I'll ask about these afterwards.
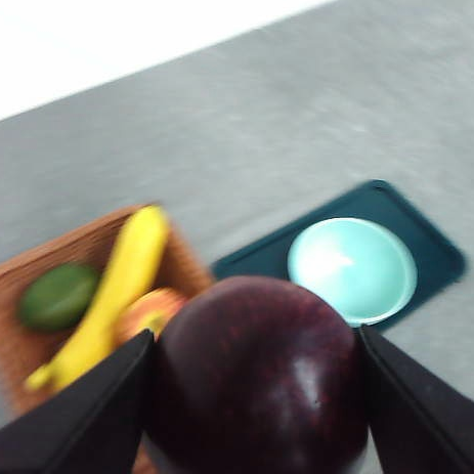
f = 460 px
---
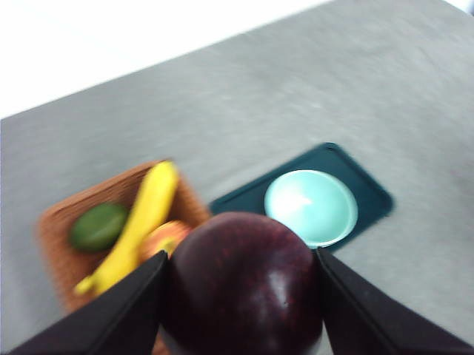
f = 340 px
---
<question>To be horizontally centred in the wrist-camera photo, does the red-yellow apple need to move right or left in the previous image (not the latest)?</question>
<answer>Right</answer>
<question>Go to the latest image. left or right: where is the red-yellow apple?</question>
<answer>Left</answer>
